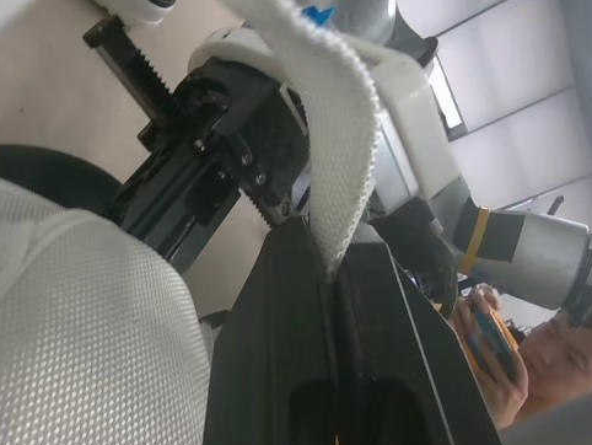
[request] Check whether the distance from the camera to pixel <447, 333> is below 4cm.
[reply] No
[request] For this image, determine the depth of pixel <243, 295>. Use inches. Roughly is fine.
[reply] About 3in
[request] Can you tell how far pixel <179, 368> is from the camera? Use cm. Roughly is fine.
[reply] About 13cm
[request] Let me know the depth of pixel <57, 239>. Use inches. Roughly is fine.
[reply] About 5in
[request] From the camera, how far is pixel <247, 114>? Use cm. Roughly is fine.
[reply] About 17cm
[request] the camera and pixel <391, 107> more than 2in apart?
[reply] Yes
